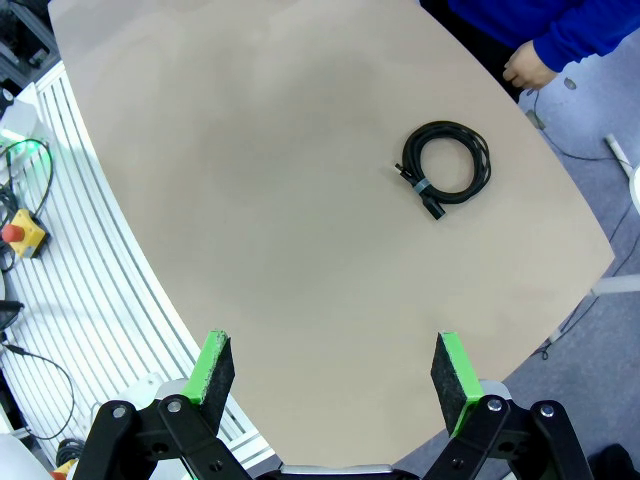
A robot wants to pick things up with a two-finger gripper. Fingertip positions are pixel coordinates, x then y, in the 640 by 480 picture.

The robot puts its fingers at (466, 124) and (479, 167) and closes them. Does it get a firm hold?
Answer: No

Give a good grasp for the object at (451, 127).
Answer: [[406, 130], [430, 150]]

